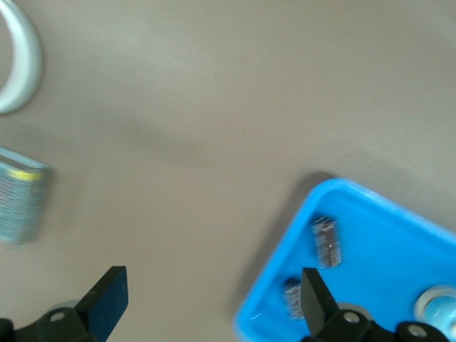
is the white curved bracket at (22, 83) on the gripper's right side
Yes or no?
No.
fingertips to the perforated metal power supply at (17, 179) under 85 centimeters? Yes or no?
Yes.
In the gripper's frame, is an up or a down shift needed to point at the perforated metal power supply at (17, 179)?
In gripper coordinates, the vertical direction toward the perforated metal power supply at (17, 179) is up.
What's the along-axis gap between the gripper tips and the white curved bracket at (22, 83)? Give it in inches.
The forward offset of the white curved bracket at (22, 83) from the gripper's fingertips along the tool axis is 9.4 inches.
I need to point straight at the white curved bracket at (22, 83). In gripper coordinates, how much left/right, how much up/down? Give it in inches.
To line the gripper up with the white curved bracket at (22, 83) in its own frame, it should move 10.6 inches to the left and 6.2 inches up.
